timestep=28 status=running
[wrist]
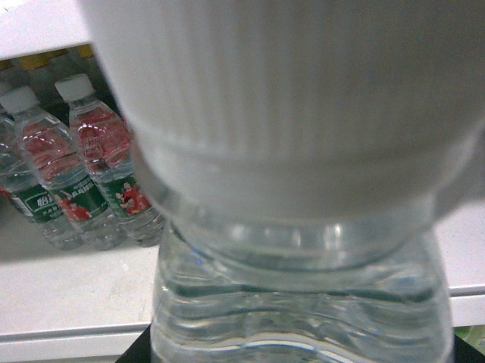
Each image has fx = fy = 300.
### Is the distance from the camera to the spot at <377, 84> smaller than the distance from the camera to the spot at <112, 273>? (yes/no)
Yes

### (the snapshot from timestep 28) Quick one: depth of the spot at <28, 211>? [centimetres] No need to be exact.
Around 39 centimetres

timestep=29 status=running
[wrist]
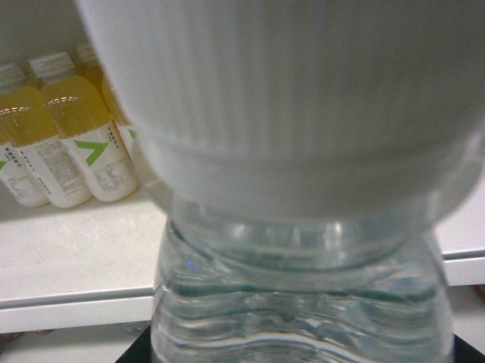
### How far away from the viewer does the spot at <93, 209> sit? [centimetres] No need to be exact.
Around 41 centimetres

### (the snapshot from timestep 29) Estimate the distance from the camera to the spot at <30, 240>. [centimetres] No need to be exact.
Around 38 centimetres

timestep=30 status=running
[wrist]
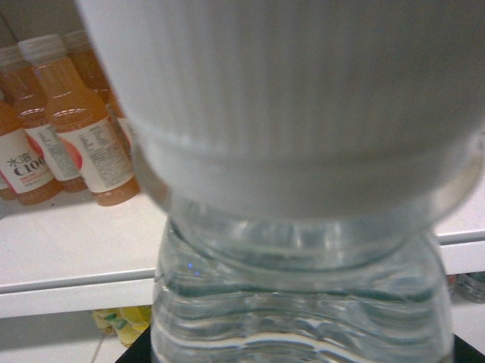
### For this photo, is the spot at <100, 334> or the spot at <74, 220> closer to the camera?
The spot at <74, 220>

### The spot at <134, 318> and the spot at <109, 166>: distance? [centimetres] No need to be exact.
Around 24 centimetres

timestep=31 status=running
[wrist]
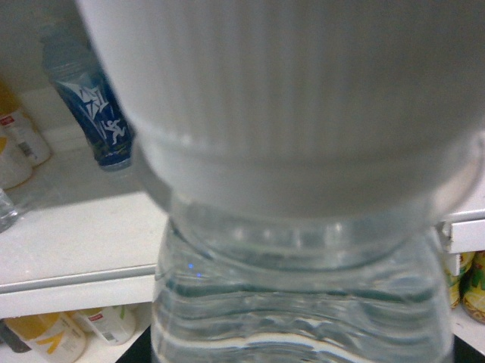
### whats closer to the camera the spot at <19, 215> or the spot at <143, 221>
The spot at <143, 221>

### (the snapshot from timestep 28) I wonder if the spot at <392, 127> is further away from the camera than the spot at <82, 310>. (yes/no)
No

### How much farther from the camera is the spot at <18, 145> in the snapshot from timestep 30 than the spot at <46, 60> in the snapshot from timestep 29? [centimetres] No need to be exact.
7 centimetres

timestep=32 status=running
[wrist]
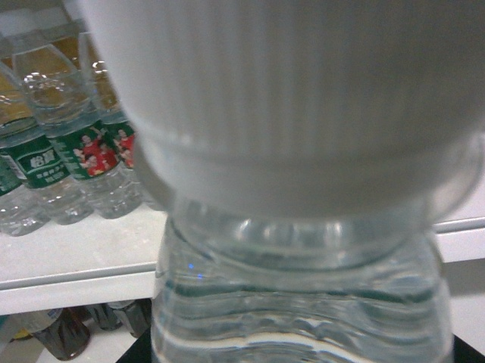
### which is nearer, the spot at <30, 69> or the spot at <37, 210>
The spot at <30, 69>

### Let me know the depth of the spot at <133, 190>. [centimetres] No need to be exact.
Around 37 centimetres

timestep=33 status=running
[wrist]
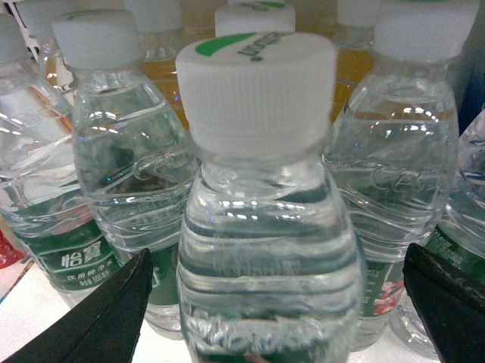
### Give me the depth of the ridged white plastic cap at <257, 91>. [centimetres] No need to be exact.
Around 6 centimetres

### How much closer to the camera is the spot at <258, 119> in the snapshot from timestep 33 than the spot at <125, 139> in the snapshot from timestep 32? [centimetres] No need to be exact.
25 centimetres

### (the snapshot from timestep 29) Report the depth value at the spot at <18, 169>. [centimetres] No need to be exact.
Around 40 centimetres

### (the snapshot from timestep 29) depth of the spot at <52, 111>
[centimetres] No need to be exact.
Around 34 centimetres

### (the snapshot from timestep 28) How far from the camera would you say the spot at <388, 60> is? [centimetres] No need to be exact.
Around 18 centimetres

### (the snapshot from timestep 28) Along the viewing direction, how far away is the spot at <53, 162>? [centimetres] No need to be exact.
Around 33 centimetres

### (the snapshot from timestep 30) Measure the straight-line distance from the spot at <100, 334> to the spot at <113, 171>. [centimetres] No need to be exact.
Around 41 centimetres

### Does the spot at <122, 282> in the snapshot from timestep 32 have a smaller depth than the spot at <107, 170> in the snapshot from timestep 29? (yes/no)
Yes

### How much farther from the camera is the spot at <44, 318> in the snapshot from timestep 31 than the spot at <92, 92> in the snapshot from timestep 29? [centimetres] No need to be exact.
14 centimetres

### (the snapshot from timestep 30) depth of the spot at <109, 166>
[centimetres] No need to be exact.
Around 36 centimetres

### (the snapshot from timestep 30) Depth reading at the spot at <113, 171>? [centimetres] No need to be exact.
Around 37 centimetres

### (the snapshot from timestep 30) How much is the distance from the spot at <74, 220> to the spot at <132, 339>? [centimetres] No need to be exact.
Around 26 centimetres

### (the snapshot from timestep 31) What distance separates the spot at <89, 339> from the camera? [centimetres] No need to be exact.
Around 57 centimetres

